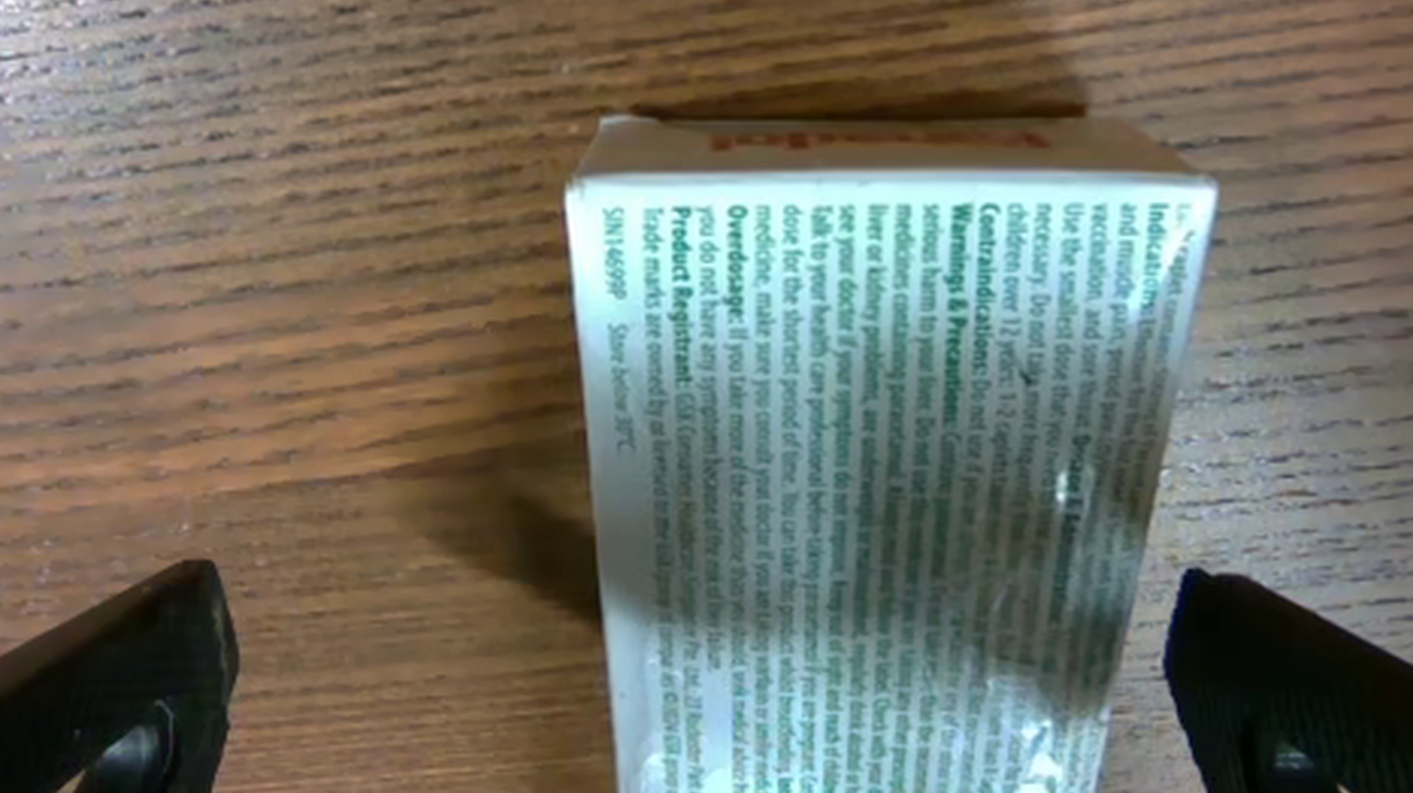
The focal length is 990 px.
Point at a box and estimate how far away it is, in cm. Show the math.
Pixel: (888, 298)
Opposite edges: (591, 460), (1160, 460)
Span in the image = 1160 − 591 = 569 px
True span ≈ 4.9 cm
Depth = focal length × true span / span in the image = 990 × 4.9 / 569 = 8.5 cm
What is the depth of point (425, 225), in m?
0.10
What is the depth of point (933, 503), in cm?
8.5
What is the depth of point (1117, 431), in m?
0.08
